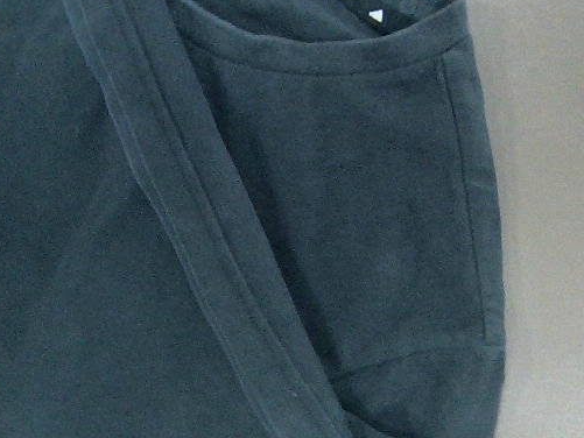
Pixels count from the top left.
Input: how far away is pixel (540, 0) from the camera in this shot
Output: 237mm
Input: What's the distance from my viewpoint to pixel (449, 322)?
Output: 236mm
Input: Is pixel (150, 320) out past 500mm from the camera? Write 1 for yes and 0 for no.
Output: 0
